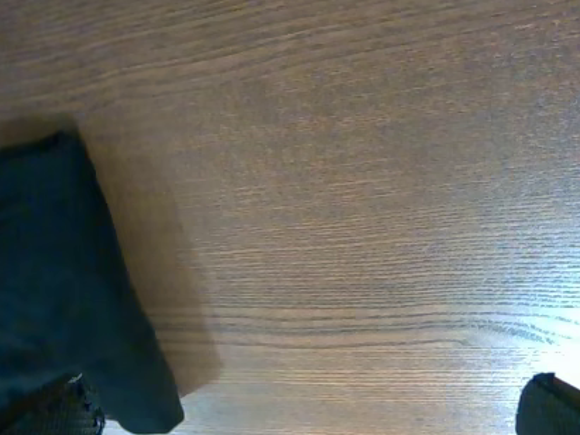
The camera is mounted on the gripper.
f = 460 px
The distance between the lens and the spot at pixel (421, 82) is 232 millimeters.
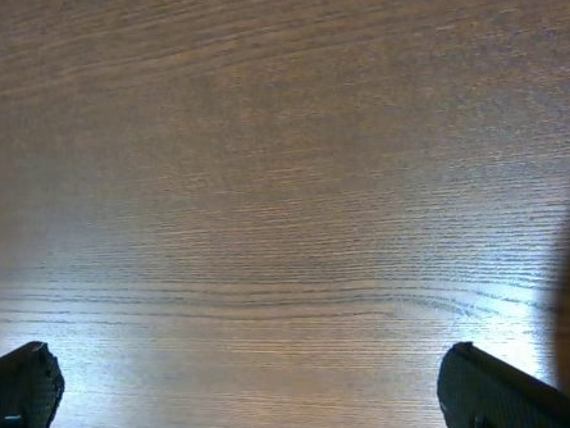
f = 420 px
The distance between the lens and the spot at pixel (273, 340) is 297 millimeters.
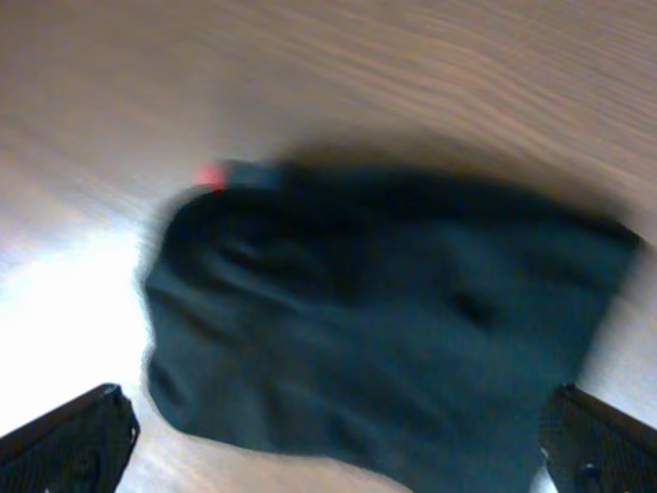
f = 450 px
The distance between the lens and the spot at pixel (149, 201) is 347 millimeters.
